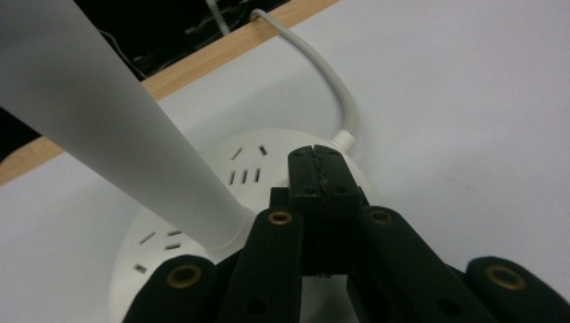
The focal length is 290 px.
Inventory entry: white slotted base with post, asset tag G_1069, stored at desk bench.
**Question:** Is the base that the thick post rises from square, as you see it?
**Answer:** No, it's round.

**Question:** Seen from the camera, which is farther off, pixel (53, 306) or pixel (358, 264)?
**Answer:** Pixel (53, 306)

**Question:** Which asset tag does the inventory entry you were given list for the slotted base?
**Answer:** Asset tag G_1069

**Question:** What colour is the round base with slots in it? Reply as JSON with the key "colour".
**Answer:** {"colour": "white"}

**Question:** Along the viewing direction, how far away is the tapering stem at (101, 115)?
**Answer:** 6.0 cm

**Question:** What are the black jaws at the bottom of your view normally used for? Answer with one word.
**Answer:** Gripping

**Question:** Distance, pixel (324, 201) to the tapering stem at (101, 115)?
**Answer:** 5.6 cm

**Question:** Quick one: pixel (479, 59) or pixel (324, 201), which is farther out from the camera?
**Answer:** Pixel (479, 59)

